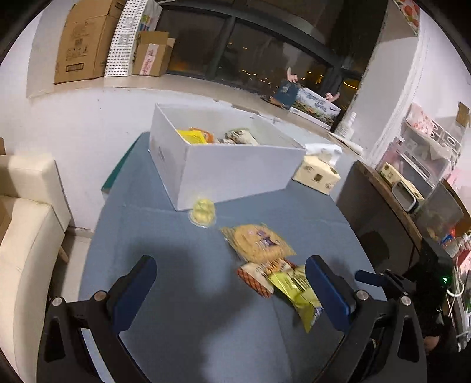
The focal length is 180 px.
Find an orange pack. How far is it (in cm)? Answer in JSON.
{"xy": [256, 278], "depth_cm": 22.1}
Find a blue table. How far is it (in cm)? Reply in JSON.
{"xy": [177, 295], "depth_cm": 18.8}
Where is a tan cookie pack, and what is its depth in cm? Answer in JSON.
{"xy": [259, 243], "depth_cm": 25.5}
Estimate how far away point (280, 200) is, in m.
0.401
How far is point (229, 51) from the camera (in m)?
0.718
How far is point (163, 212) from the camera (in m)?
0.271
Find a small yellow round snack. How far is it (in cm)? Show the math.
Location: (203, 213)
Endpoints: (202, 199), (202, 226)
Apparent size = 226 - 199 = 27 px
True size: about 4.3 cm
Depth = focal length * true size / apparent size = 180 * 4.3 / 27 = 28.7 cm
